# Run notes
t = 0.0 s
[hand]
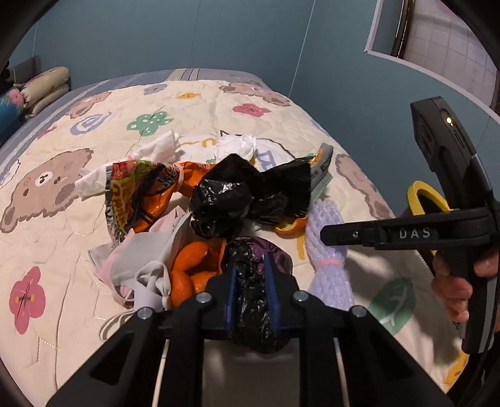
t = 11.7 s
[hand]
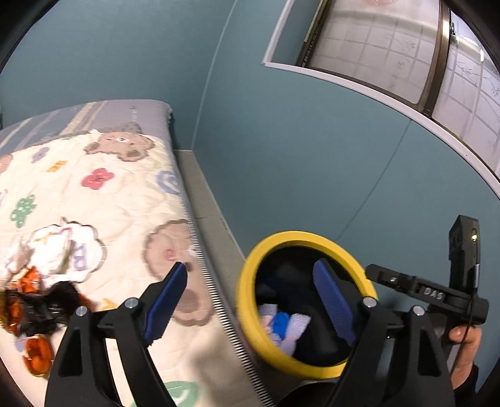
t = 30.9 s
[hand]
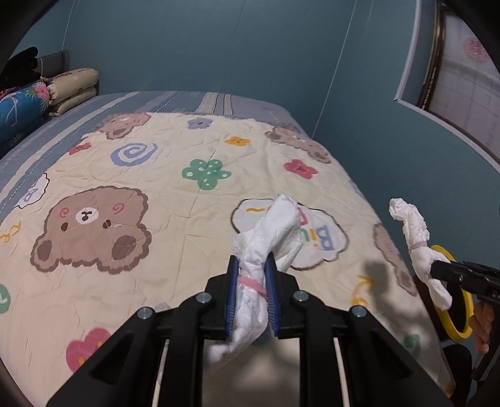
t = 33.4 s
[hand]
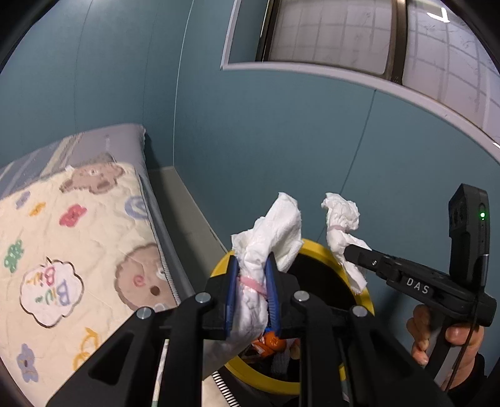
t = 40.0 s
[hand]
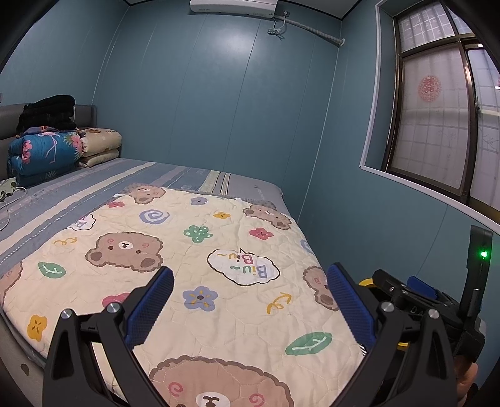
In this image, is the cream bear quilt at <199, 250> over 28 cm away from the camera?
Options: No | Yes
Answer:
Yes
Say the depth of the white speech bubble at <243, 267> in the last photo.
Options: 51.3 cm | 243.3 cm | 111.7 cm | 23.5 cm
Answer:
51.3 cm
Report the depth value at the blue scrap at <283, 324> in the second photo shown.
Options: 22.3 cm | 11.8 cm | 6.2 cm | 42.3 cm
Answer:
42.3 cm
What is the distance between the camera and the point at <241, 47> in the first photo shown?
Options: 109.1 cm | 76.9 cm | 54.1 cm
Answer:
109.1 cm
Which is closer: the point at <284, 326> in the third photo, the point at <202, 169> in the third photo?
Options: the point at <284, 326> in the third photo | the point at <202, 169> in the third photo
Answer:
the point at <284, 326> in the third photo
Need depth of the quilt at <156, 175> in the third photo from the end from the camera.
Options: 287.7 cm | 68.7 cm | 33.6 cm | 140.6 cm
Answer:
33.6 cm
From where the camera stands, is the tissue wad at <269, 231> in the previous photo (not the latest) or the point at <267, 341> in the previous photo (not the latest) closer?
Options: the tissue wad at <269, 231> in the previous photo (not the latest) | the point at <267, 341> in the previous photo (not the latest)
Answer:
the tissue wad at <269, 231> in the previous photo (not the latest)
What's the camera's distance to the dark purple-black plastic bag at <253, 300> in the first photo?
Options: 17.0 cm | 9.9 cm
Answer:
9.9 cm
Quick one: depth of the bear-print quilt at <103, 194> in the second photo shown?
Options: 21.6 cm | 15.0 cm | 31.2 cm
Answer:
31.2 cm
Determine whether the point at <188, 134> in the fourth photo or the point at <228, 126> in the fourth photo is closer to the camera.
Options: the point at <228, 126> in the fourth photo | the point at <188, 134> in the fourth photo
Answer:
the point at <228, 126> in the fourth photo
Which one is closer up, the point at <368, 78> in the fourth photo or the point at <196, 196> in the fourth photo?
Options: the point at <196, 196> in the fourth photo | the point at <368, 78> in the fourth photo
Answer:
the point at <368, 78> in the fourth photo
